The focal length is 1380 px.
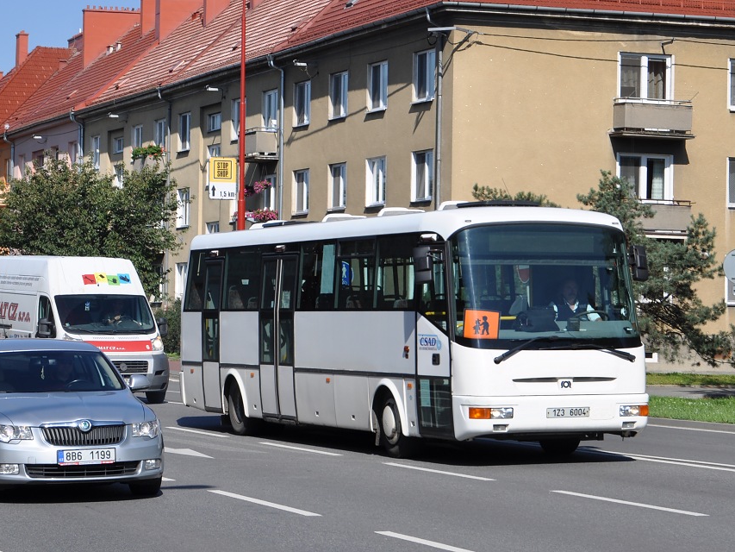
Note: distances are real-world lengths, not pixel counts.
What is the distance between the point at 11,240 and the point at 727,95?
22969 millimetres

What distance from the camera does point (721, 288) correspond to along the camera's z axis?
40.8 m

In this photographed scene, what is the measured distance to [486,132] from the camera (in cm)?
3809

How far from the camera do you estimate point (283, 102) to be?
4628 centimetres

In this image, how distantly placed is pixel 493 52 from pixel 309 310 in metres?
21.8

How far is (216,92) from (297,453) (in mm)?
35230

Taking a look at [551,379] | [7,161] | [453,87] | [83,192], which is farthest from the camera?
[7,161]

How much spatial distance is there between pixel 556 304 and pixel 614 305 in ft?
2.47

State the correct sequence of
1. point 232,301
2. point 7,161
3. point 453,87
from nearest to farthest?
point 232,301 < point 453,87 < point 7,161

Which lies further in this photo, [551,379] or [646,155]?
[646,155]

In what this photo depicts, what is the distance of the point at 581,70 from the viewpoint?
3875 centimetres

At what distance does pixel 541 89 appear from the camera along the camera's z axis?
38.5 m

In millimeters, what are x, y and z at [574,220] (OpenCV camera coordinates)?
(2314, -622, 15469)

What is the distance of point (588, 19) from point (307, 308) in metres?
23.0

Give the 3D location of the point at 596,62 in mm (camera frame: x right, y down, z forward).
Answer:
(6446, -5998, 38873)

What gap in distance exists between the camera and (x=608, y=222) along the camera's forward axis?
15.7 metres

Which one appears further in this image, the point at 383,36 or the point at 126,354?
the point at 383,36

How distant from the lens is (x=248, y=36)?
51.2 meters

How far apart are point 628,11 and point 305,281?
23321 mm

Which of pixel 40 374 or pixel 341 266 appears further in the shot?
pixel 341 266

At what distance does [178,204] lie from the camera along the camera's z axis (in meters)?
47.7

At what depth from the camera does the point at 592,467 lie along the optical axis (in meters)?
15.0

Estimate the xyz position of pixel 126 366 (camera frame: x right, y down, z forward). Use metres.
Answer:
(-4.43, 1.65, 25.45)
